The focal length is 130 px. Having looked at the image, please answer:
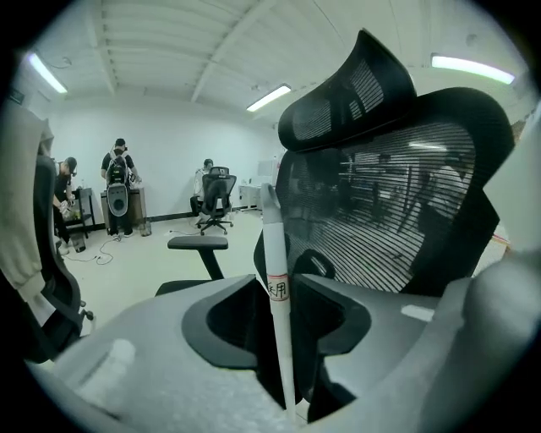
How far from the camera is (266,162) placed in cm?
349.2

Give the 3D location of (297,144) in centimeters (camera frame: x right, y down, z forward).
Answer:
(6.5, -18.3, 31.6)

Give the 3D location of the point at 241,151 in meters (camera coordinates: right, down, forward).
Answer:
(-0.856, -1.656, 3.241)

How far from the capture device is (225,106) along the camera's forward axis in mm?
2601

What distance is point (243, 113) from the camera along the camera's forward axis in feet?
9.800

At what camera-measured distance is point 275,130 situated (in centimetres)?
383.9

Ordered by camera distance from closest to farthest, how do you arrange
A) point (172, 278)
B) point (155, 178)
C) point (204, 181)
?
point (172, 278) → point (204, 181) → point (155, 178)

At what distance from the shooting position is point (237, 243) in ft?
5.736

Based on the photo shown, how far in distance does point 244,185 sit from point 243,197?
444mm

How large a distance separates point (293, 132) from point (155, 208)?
3.154m

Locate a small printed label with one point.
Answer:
(277, 287)

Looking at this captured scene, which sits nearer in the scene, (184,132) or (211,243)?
(211,243)

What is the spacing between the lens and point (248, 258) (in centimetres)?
143.2

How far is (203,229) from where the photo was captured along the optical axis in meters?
1.949

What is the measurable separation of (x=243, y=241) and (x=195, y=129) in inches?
106.06

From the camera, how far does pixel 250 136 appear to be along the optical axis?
3.319 m

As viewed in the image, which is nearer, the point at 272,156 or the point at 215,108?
the point at 215,108

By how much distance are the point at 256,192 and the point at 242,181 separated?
1.817 feet
